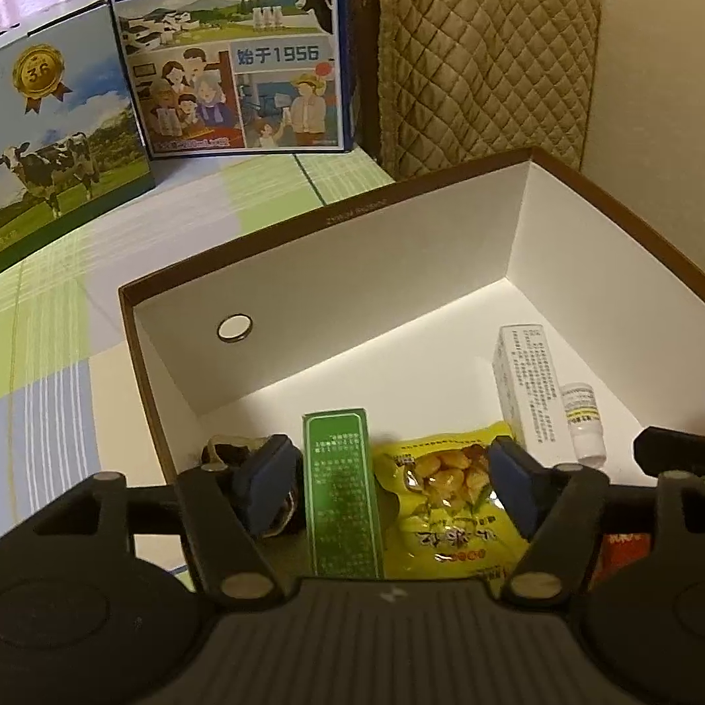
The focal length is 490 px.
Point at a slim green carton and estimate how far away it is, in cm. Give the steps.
Position in the image: (340, 487)
Edge pixels: (305, 500), (376, 492)
Apparent span = √((376 - 305)² + (500 - 492)²) = 71 px
Physical span ≈ 3.1 cm
Distance from the camera = focal length · physical span / apparent span = 490 · 3.1 / 71 = 21.4 cm
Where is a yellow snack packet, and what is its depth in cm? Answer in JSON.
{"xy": [453, 493], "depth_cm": 24.2}
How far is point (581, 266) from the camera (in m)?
0.29
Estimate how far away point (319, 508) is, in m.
0.20
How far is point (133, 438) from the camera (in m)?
0.28
